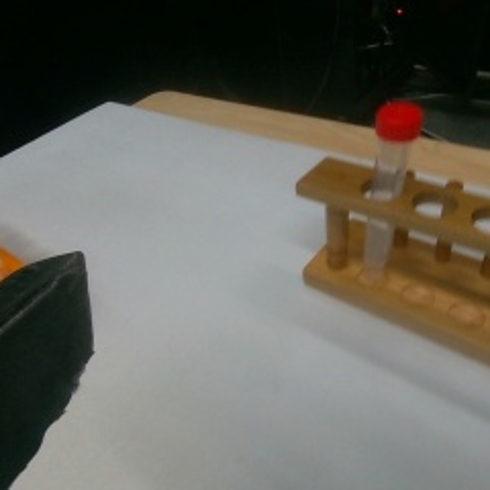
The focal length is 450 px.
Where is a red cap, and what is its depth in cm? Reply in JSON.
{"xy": [397, 117], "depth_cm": 20.4}
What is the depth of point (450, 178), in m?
0.42
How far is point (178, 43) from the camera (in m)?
1.58
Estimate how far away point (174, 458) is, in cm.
23.0
